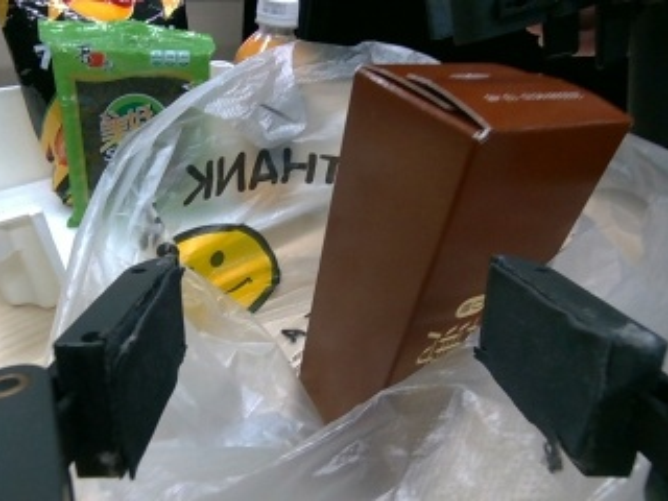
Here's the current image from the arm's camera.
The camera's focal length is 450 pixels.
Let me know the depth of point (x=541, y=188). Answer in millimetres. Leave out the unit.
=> 118
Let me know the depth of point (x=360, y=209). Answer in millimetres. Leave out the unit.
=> 138
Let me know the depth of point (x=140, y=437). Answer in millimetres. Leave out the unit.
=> 75
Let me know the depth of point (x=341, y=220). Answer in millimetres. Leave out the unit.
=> 148
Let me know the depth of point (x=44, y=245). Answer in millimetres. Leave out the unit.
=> 232
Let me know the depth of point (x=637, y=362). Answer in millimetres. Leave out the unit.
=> 68
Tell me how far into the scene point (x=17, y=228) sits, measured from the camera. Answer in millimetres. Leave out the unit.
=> 222
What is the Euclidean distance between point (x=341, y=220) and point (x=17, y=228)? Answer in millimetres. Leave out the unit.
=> 182
